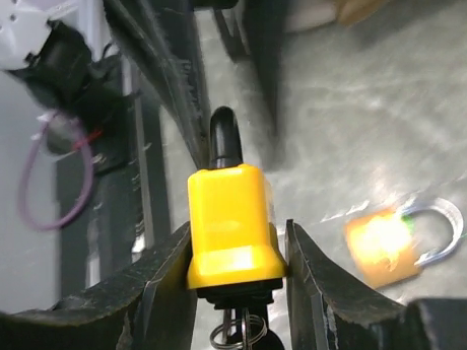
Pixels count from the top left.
the brass padlock how wide
(Unit: millimetres) No need to be exact.
approximately 65 mm
So how long's the brass padlock, in millimetres? No need to be exact.
approximately 109 mm
Estimate the camera's range to the brass padlock. (Unit: millimetres) No need to be exact.
approximately 369 mm
